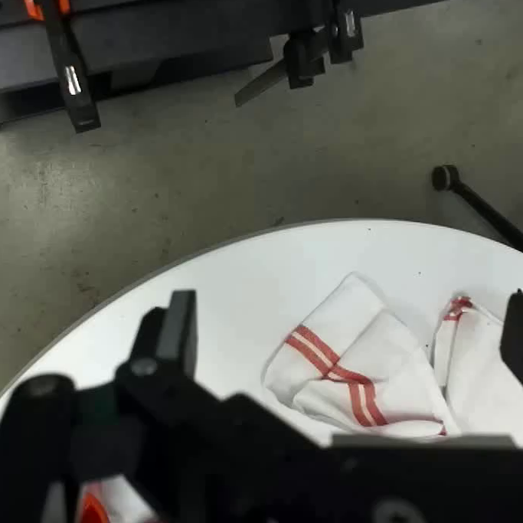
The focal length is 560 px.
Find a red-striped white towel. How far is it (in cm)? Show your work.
Position in the image: (349, 371)
Edge pixels: (332, 423), (416, 340)
Apparent span = √((416 − 332)² + (423 − 340)²) = 118 px
True span ≈ 10.8 cm
Depth = focal length × true span ÷ apparent span = 560 × 10.8 ÷ 118 = 51.3 cm
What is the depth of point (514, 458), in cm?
9.5
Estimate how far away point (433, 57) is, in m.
1.33
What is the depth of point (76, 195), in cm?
119.9
